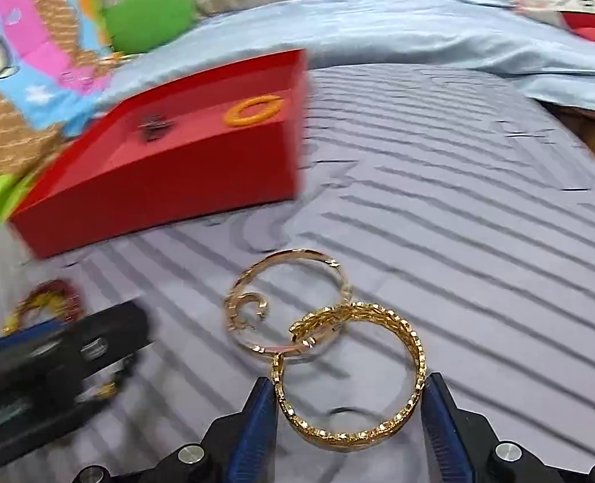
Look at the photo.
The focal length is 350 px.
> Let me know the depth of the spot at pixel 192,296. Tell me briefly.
Around 17.5 cm.
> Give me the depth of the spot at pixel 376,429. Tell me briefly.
Roughly 10.2 cm from the viewpoint.
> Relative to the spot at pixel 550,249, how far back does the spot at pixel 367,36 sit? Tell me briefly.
About 33.7 cm further away.
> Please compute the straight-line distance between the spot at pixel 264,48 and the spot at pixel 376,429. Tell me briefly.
Straight line: 55.9 cm.
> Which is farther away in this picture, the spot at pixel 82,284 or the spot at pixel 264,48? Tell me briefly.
The spot at pixel 264,48, by depth.
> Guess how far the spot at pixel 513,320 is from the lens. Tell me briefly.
The depth is 12.3 cm.
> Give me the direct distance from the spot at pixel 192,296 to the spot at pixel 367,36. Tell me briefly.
Around 49.1 cm.
